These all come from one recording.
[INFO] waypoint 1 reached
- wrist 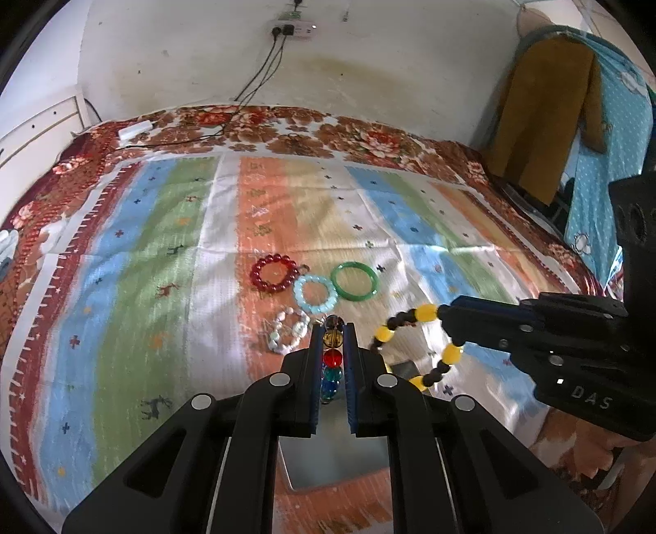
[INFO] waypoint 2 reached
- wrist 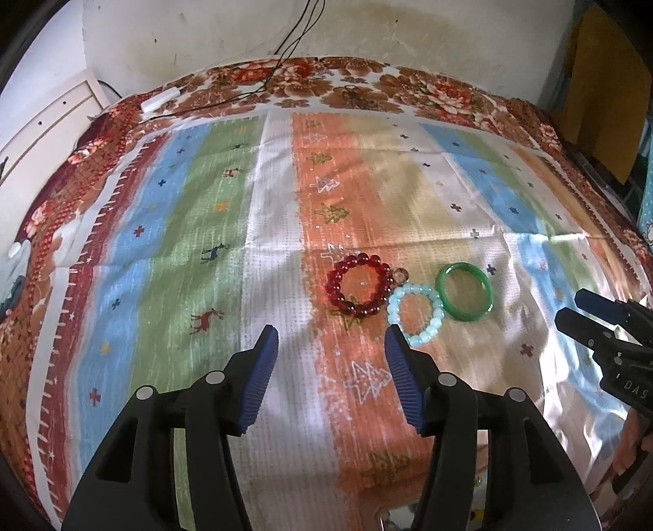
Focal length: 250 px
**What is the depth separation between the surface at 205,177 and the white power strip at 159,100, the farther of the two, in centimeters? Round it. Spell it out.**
nineteen centimetres

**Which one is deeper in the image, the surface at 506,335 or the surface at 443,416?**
the surface at 506,335

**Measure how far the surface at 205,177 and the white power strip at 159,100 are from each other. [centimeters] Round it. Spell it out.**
fifty-eight centimetres

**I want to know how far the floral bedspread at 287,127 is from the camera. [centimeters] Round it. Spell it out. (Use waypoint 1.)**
eighty-four centimetres

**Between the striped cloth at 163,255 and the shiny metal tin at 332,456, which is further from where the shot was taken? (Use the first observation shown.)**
the striped cloth

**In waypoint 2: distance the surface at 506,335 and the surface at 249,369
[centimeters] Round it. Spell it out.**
twenty-seven centimetres

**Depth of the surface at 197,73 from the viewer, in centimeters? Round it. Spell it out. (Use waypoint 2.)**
sixty centimetres

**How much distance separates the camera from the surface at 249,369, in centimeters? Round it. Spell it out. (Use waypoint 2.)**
eight centimetres

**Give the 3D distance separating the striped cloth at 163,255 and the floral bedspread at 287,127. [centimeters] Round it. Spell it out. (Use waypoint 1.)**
seventy-four centimetres

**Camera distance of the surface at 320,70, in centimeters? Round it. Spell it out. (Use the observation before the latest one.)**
seventy-nine centimetres

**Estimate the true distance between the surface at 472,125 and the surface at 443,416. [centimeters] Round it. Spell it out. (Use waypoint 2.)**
eighty-six centimetres

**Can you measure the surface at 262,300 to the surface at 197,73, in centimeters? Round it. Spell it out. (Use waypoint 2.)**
ninety-two centimetres

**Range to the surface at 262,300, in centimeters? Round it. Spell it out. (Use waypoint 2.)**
twenty-three centimetres

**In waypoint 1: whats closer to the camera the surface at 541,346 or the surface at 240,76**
the surface at 541,346

